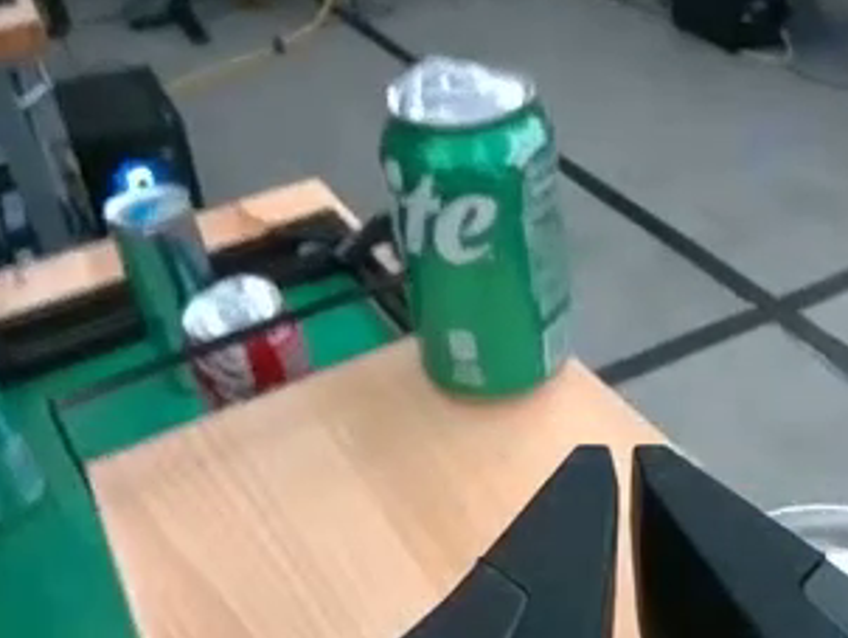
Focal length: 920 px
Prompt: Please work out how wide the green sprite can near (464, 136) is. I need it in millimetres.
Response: about 60 mm

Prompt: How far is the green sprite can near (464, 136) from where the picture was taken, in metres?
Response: about 0.31 m

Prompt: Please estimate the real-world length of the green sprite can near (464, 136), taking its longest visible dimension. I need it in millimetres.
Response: about 129 mm

